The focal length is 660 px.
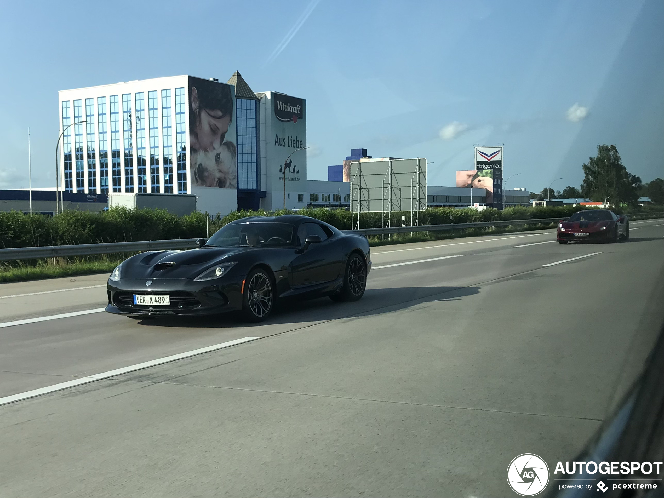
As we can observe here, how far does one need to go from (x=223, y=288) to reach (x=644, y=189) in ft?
18.3

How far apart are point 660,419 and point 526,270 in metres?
13.7

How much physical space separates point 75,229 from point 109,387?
1723 cm

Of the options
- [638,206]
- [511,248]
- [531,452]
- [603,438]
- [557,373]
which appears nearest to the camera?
[603,438]

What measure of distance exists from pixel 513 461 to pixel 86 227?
20216 millimetres

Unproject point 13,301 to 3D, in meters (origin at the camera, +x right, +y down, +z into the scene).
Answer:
(-5.35, 0.89, 11.09)

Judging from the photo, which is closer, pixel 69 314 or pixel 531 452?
pixel 531 452

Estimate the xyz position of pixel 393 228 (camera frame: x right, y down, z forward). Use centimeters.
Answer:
(281, -95, 3023)

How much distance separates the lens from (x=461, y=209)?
46156 mm

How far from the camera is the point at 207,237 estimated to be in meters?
25.8

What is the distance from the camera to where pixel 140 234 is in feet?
80.2

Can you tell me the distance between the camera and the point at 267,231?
9492 millimetres

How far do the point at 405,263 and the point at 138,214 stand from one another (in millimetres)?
11490

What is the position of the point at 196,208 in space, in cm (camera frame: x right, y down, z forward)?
(-1393, -416, 6775)

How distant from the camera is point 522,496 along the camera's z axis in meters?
3.07

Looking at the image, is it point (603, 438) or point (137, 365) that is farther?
point (137, 365)

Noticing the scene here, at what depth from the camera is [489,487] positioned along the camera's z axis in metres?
3.30

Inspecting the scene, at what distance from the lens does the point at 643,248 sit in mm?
20547

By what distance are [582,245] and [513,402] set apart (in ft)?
68.4

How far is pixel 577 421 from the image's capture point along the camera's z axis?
14.3ft

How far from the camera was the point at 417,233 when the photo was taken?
110 feet

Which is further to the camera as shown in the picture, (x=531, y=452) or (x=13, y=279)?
(x=13, y=279)

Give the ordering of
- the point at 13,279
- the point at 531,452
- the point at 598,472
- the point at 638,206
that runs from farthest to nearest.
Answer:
the point at 13,279 → the point at 638,206 → the point at 531,452 → the point at 598,472
